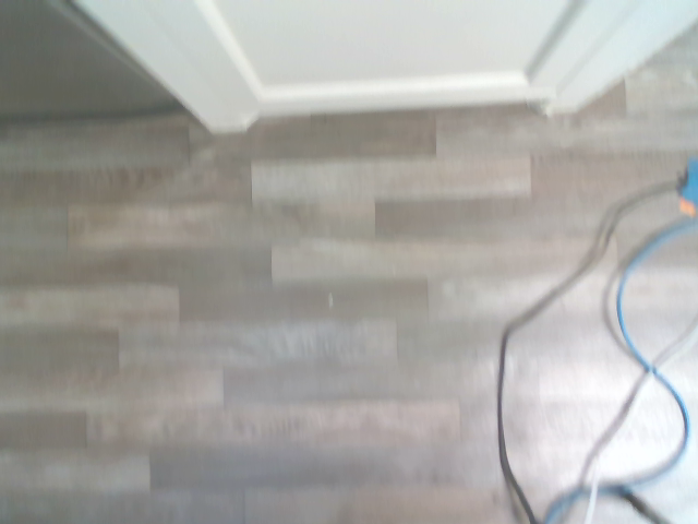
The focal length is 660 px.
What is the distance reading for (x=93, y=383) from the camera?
1044mm

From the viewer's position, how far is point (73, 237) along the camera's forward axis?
1052 mm

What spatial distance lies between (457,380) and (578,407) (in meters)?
0.187

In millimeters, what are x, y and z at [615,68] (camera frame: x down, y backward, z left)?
(-238, -844, -335)

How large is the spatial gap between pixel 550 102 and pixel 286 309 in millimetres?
506

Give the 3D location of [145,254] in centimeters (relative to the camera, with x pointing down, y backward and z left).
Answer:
(-0.2, -104.7, 32.3)

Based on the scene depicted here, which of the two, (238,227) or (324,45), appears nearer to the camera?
(324,45)

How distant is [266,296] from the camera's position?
3.404ft

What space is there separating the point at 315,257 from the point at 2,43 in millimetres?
515

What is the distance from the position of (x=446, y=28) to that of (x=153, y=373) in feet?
2.216

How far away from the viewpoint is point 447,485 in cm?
101.9

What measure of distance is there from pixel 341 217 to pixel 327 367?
0.771 feet

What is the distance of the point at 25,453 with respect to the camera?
1.047 metres

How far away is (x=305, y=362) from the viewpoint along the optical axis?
3.386 ft

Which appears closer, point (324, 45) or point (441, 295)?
point (324, 45)

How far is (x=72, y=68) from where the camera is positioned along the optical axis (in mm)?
765

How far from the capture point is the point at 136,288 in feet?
3.428

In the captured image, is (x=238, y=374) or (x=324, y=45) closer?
(x=324, y=45)

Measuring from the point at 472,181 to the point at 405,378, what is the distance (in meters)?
0.324

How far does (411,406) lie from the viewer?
1.024 meters

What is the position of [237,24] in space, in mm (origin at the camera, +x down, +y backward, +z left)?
(-240, -689, 117)
